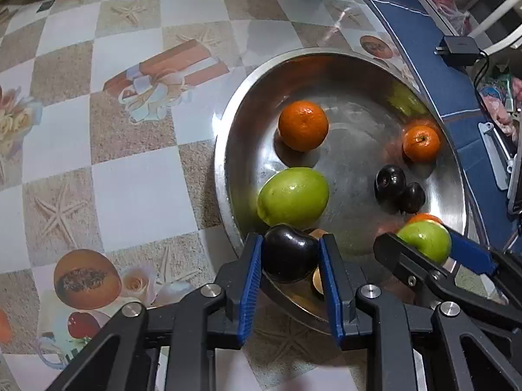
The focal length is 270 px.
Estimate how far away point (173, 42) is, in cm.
19.8
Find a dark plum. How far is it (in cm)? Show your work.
Pixel: (288, 250)
Opposite edges: (290, 226), (290, 283)
Size in pixels = 283 - 226 = 57 px
True size ≈ 2.5 cm
Depth = focal length × true size / size in pixels = 270 × 2.5 / 57 = 11.8 cm
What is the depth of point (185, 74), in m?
0.194
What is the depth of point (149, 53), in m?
0.188
